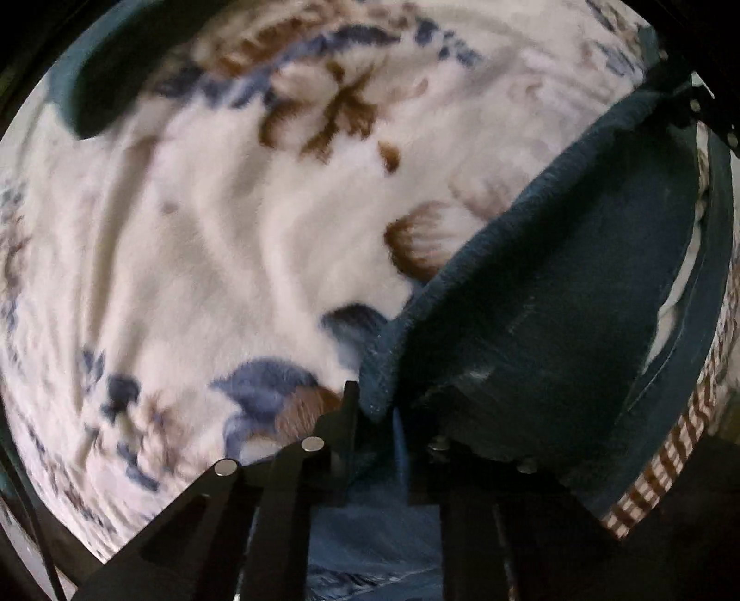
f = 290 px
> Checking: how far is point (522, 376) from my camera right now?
0.119 m
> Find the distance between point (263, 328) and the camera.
0.146 m
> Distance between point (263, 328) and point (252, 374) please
0.030 m
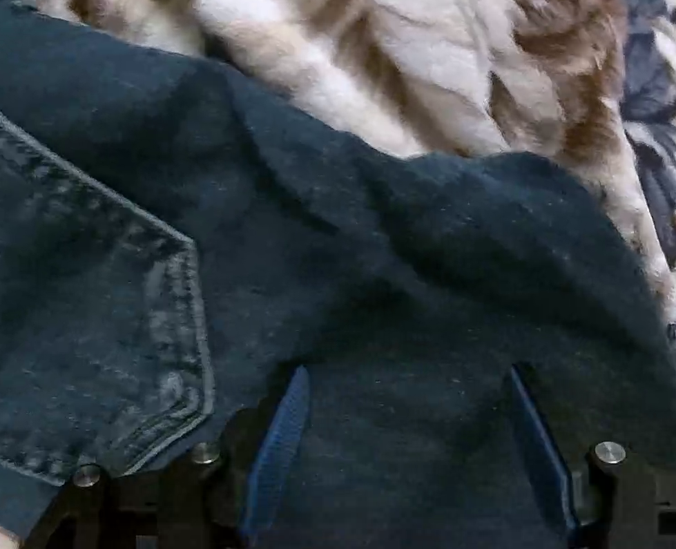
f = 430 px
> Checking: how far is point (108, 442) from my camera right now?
0.126 m
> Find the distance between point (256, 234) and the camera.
0.124 m
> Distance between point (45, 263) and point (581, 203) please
0.167 m
